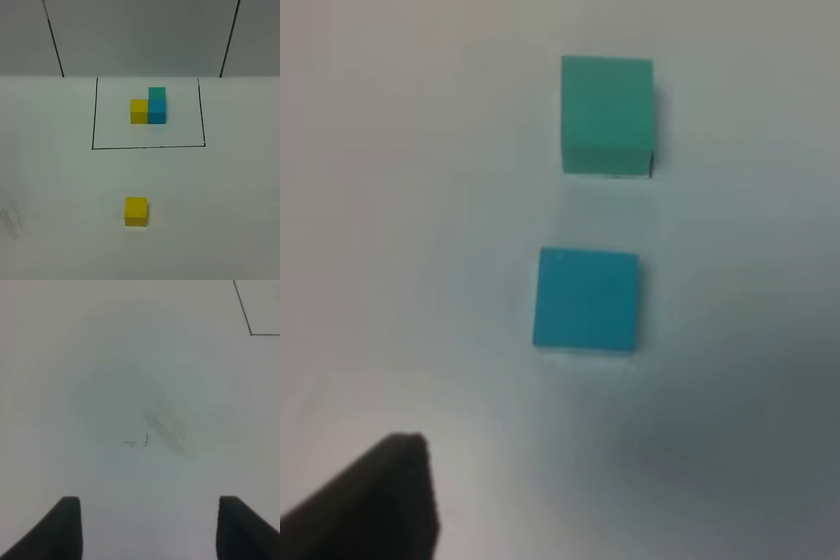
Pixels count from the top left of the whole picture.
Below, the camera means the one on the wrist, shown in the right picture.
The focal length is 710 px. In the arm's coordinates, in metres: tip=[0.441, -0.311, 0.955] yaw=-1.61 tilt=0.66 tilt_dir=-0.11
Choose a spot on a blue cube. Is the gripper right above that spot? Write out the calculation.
Blue cube: pixel (587, 299)
Going straight down, the gripper lands at: (608, 466)
Offset right in the picture ≈ -0.010 m
Offset up in the picture ≈ 0.063 m
Picture right, in the arm's axes = (cos(yaw), sin(yaw)) = (cos(-1.61), sin(-1.61)) = (-0.039, -0.999)
Picture up, in the arm's axes = (-sin(yaw), cos(yaw)) = (0.999, -0.039)
Move = offset right × picture right + offset up × picture up = -0.010 × (-0.039, -0.999) + 0.063 × (0.999, -0.039) = (0.063, 0.008) m
Target = tip + move = (0.441, -0.311) + (0.063, 0.008) = (0.504, -0.303) m
Distance to move = √(0.063² + 0.008²) = 0.064 m
Lined up (within 0.02 m)? 0.064 ≥ 0.02, so no
